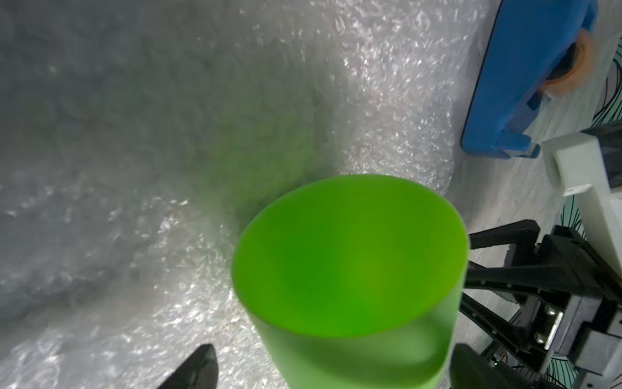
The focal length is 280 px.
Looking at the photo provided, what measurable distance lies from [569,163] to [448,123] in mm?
76

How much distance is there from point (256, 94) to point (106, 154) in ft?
0.17

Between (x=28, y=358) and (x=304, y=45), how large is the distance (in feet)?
0.46

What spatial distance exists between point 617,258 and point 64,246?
0.28m

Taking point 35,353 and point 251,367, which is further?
point 251,367

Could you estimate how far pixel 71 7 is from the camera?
7.9 centimetres

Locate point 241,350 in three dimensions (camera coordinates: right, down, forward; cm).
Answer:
(-3.5, 7.5, 14.7)

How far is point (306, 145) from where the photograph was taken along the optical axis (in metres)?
0.13

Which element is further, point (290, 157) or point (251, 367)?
point (251, 367)

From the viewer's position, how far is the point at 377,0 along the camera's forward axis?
12.8 cm

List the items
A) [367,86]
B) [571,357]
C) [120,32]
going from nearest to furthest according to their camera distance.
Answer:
1. [120,32]
2. [367,86]
3. [571,357]

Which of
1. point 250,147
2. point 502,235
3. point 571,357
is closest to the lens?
point 250,147

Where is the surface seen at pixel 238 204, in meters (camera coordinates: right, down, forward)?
(-0.030, 0.004, 0.121)

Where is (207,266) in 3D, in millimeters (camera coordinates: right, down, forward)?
(-43, 29, 122)

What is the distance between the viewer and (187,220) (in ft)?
0.37

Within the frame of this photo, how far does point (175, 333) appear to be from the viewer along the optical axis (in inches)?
4.85

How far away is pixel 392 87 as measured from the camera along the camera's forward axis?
148 millimetres

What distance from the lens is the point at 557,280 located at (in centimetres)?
16.0

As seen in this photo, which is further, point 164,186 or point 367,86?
point 367,86

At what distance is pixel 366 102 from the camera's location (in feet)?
0.47

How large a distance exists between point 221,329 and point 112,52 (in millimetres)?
112

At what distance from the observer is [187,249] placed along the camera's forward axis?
115 millimetres
